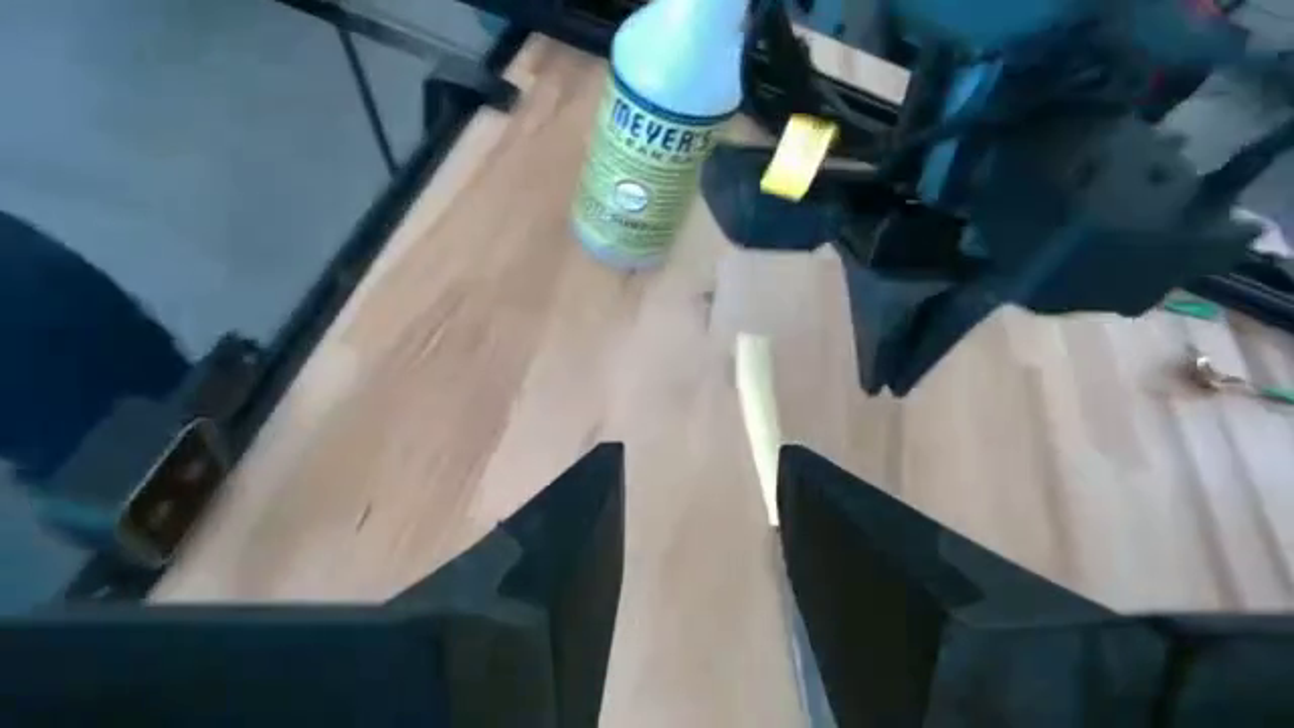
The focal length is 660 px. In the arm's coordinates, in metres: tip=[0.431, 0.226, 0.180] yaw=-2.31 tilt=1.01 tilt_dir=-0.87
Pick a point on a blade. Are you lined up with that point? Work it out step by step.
Blade: pixel (753, 407)
Spot straight below the gripper: (569, 684)
Offset right in the image ≈ 0.090 m
Offset up in the image ≈ 0.142 m
Image right, in the arm's axes = (cos(yaw), sin(yaw)) = (cos(-2.31), sin(-2.31)) = (-0.674, -0.739)
Image up, in the arm's axes = (-sin(yaw), cos(yaw)) = (0.739, -0.674)
Move = offset right × image right + offset up × image up = 0.090 × (-0.674, -0.739) + 0.142 × (0.739, -0.674) = (0.044, -0.162) m
Target = tip + move = (0.431, 0.226) + (0.044, -0.162) = (0.475, 0.064) m
Distance to move = √(0.044² + (-0.162)²) = 0.168 m
Lined up (within 0.02 m)? 0.168 ≥ 0.02, so no
